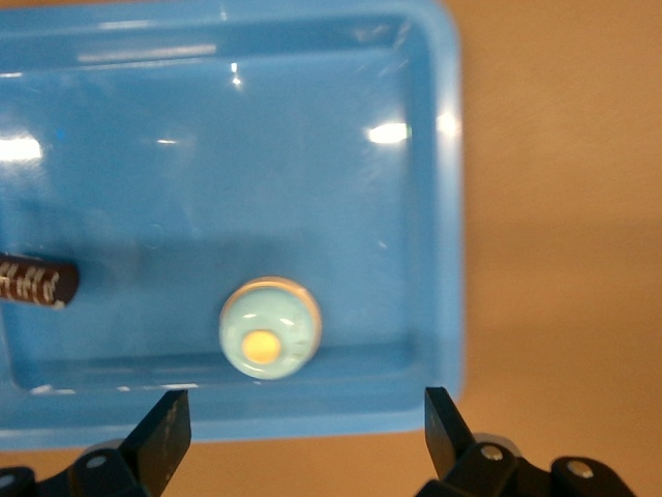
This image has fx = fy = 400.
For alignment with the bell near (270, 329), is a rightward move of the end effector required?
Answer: no
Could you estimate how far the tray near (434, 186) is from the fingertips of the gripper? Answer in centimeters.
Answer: 13.8 centimetres
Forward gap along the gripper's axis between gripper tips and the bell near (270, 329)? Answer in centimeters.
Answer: 7.1 centimetres
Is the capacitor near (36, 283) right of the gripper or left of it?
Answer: left
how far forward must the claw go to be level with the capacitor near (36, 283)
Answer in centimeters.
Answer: 9.1 centimetres
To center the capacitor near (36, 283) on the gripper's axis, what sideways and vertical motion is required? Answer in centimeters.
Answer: 17.5 centimetres left, 2.9 centimetres up
